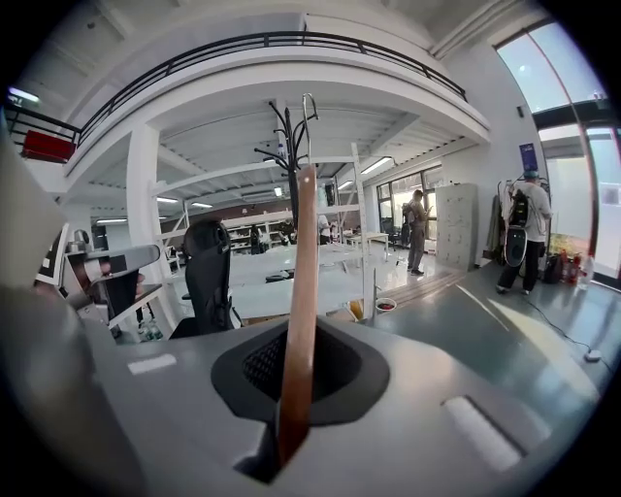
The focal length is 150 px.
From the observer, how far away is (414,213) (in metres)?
2.535

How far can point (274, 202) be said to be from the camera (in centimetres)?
528.9

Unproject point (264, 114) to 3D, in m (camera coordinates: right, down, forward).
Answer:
(-0.600, -1.708, 1.498)

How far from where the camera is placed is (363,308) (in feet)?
4.431

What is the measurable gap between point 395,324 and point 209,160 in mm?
3955

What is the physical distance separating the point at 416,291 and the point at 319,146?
312.8cm

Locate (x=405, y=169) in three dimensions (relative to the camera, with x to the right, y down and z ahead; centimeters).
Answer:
(287.9, -228.5, 372.3)

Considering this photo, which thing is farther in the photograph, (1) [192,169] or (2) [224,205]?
(2) [224,205]

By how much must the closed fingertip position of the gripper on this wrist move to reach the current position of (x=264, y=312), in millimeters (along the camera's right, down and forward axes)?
(-403, 551, 1105)

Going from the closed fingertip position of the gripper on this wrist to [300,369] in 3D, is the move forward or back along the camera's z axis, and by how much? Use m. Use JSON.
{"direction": "back", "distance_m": 0.040}

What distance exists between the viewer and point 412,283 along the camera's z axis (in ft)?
6.955

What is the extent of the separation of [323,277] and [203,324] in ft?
4.721

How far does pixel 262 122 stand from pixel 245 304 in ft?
7.697

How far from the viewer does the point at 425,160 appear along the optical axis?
2976 millimetres

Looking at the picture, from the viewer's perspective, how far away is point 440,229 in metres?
2.798

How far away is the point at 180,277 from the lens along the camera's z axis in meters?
1.119

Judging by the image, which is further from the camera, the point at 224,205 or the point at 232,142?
the point at 224,205

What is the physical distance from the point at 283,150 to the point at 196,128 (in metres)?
1.536

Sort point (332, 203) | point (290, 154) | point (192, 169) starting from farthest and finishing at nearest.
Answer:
point (192, 169), point (332, 203), point (290, 154)

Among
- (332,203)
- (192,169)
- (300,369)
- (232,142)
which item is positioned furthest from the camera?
(192,169)

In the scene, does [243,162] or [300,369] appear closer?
[300,369]

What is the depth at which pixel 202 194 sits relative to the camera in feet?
4.772

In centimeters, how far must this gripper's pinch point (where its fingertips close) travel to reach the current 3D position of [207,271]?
64.3

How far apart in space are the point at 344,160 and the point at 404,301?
1.839m

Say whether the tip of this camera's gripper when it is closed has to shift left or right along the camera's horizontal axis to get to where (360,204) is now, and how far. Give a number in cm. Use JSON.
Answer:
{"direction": "right", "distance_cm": 43.1}

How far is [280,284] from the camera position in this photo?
5.725 ft

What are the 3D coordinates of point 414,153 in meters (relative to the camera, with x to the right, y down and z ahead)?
(2.759, -2.396, 3.026)
